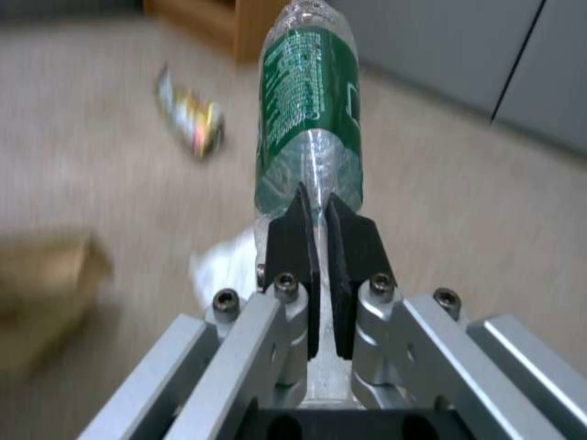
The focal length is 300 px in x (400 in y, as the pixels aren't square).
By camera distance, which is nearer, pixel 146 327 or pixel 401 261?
pixel 146 327

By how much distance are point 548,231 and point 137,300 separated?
1.831 ft

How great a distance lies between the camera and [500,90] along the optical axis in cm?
76.4

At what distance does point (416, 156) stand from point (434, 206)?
0.455ft

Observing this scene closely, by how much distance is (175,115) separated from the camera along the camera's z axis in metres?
0.464

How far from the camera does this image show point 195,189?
1.231 ft

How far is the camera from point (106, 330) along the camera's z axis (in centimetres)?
24.2

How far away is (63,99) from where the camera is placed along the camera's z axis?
0.485 m

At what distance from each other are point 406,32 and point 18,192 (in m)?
0.879

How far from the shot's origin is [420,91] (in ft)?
2.832

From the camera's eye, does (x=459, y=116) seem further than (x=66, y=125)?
Yes

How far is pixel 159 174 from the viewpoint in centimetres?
38.8

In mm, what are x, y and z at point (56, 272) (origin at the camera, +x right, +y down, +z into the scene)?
(-179, 29, 221)

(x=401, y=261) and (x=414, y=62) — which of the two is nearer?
(x=401, y=261)

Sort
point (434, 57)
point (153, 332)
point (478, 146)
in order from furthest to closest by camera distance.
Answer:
point (434, 57), point (478, 146), point (153, 332)

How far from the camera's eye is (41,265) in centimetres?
22.2

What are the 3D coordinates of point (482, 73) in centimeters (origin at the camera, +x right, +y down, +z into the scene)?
(49.3, -29.1, 77.2)

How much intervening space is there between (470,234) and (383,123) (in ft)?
0.966

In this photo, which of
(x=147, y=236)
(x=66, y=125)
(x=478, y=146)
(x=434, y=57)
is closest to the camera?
(x=147, y=236)

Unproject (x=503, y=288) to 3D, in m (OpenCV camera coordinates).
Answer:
(0.242, 0.058, 0.341)

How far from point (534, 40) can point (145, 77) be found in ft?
2.903

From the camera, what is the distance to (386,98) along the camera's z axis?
77.5 cm

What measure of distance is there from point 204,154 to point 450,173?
1.386 feet
